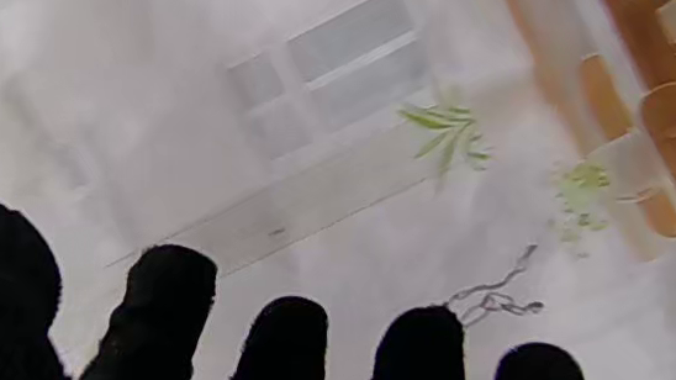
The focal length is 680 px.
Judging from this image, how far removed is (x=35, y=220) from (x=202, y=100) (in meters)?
0.16

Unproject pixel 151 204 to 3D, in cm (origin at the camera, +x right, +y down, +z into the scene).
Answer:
(-14.4, 1.1, 50.3)

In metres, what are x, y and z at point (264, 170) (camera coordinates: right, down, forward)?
(-0.059, -0.015, 0.524)

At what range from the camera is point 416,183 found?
54.3cm

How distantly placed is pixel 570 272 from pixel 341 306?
173 millimetres

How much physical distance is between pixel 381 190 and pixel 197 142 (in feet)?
0.48

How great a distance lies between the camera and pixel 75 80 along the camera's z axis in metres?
0.50

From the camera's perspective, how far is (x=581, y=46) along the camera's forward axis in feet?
1.82

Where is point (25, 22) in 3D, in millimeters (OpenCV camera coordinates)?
(-245, -132, 493)

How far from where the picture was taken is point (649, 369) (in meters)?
0.55

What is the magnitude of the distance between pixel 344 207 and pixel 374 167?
39mm

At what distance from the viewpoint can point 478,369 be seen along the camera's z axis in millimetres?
545

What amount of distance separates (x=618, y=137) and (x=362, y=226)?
20.0 centimetres

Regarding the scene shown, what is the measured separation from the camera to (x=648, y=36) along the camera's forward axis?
0.56 m

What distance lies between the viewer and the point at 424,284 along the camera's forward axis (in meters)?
0.54

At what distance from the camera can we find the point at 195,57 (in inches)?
20.41

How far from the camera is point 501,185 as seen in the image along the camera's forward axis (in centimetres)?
55.0

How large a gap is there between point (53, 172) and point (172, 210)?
0.318 feet
